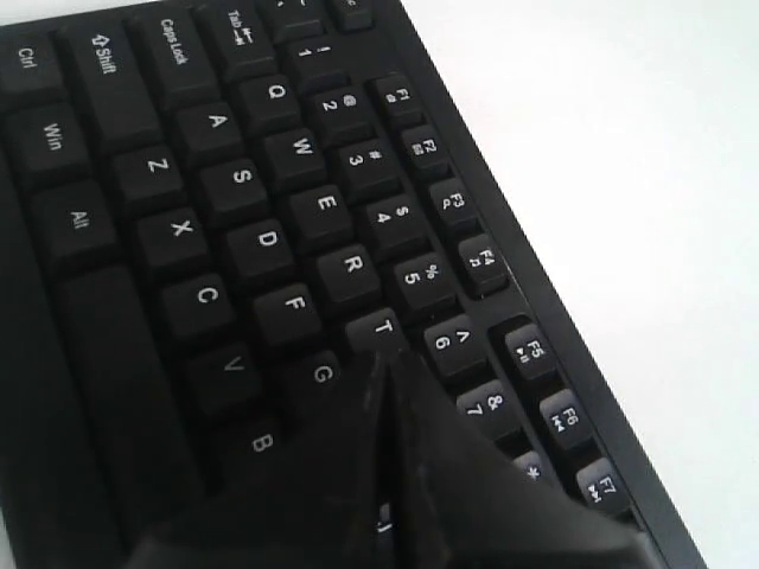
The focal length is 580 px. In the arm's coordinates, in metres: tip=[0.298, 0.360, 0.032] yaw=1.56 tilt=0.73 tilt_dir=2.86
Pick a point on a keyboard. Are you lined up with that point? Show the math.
Keyboard: at (252, 196)
Where the gripper would land, going straight down: (359, 430)
Offset right in the image ~ -0.031 m
Offset up in the image ~ 0.060 m
Image right, in the arm's axes = (cos(yaw), sin(yaw)) = (cos(1.56), sin(1.56)) = (0.011, 1.000)
Image up, in the arm's axes = (-sin(yaw), cos(yaw)) = (-1.000, 0.011)
Move = offset right * image right + offset up * image up = -0.031 * (0.011, 1.000) + 0.060 * (-1.000, 0.011) = (-0.060, -0.030) m
New position = tip + move = (0.298, 0.360) + (-0.060, -0.030) = (0.238, 0.330) m
Distance to move = sqrt((-0.060)**2 + (-0.030)**2) = 0.067 m
Lined up (within 0.02 m)? 0.067 >= 0.02, so no
